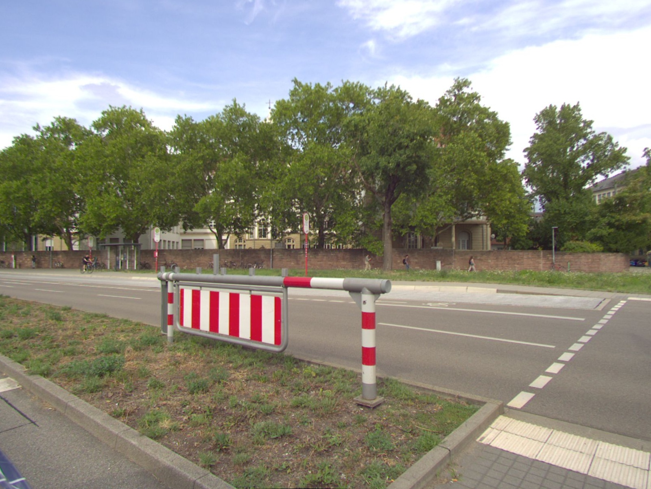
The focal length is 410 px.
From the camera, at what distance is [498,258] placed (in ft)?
139

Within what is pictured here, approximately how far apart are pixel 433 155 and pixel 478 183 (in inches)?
611

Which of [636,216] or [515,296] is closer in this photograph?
[515,296]

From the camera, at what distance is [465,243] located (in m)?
55.8

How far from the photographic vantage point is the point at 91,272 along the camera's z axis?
122 ft

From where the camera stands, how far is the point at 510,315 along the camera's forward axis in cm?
878

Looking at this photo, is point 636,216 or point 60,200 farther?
point 636,216

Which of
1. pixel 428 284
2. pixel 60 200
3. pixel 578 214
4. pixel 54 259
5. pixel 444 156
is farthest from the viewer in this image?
pixel 578 214

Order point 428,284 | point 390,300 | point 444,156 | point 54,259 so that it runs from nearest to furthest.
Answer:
1. point 390,300
2. point 428,284
3. point 444,156
4. point 54,259

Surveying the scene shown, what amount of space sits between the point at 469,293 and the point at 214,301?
8.61 m

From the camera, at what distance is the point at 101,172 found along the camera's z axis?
40.0 m

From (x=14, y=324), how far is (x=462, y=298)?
1124 cm

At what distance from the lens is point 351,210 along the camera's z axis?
134ft

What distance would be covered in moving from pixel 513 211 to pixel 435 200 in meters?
7.65

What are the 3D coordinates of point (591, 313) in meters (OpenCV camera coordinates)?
(5.63, 1.43, 8.90)

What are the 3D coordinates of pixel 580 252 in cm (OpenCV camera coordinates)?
(2686, 87, 4429)

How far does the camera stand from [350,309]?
9.80m

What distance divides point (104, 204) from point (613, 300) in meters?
40.9

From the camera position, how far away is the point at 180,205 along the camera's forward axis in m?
43.8

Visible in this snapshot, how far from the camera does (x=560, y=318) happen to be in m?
8.39

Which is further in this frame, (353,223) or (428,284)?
(353,223)

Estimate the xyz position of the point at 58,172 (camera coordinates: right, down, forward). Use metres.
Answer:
(-30.01, -7.81, 44.25)

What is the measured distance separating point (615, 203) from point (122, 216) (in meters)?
56.7
